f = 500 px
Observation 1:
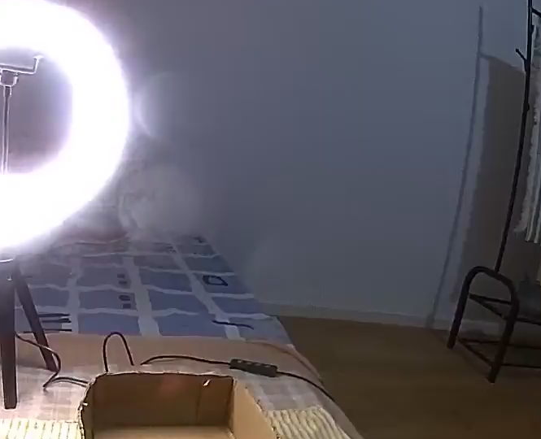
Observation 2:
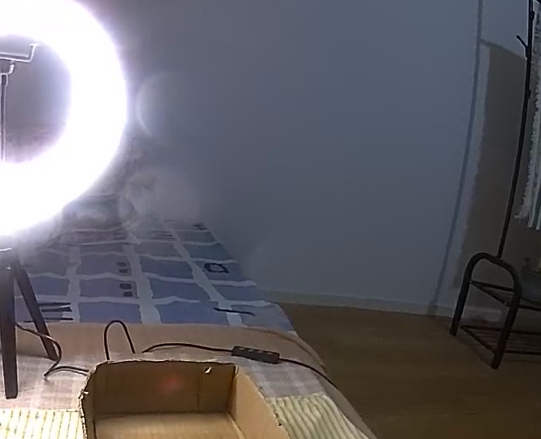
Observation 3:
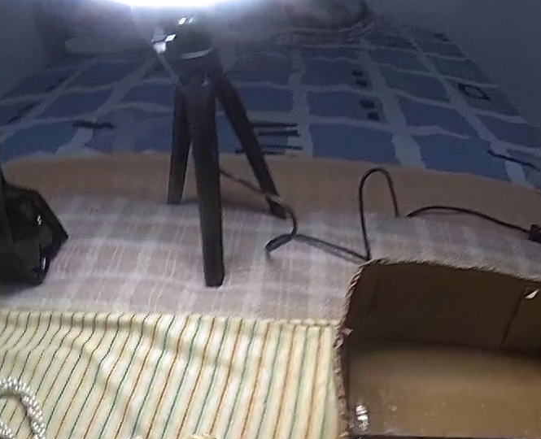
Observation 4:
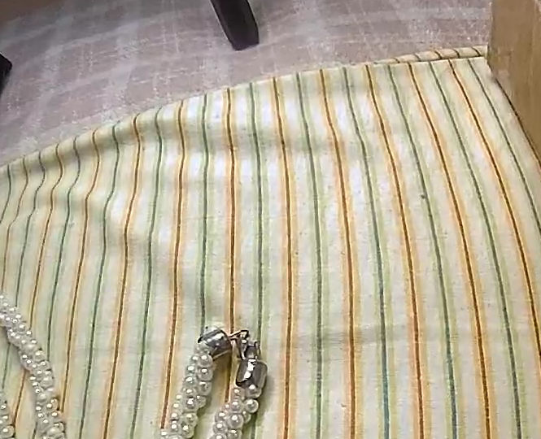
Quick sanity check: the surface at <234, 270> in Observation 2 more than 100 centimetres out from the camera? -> Yes
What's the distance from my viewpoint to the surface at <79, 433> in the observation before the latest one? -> It's about 26 centimetres away.
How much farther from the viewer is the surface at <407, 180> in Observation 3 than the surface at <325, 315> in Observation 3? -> The surface at <407, 180> in Observation 3 is 17 centimetres farther back.
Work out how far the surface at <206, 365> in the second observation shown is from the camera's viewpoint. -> 53 centimetres from the camera.
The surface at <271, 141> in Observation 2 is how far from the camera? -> Depth: 195 centimetres.
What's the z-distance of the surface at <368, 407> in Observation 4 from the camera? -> Roughly 13 centimetres.
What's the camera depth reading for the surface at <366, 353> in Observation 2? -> Estimated at 170 centimetres.
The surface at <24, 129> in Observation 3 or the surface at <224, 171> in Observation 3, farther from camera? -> The surface at <24, 129> in Observation 3 is further.
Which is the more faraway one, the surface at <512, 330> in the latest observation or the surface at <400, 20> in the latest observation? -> That's the surface at <400, 20> in the latest observation.
